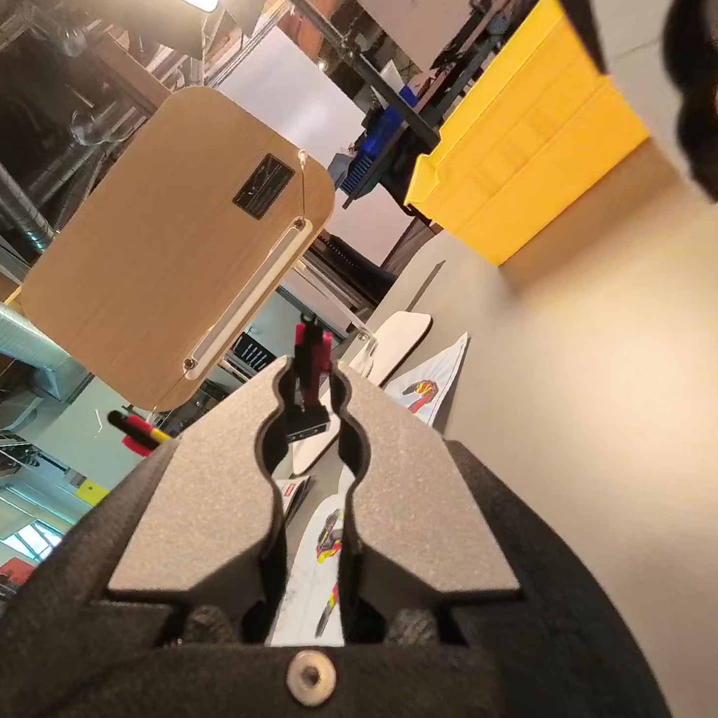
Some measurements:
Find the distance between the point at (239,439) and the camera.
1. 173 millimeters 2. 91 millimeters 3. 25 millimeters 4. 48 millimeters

2

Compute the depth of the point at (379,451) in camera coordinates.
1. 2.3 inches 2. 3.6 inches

2

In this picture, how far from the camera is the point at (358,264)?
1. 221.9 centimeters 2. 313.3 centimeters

2

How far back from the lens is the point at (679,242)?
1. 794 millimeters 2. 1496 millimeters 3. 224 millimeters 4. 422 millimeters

3

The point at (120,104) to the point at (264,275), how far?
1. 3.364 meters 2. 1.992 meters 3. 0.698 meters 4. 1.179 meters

1

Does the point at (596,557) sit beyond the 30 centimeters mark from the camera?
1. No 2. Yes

1

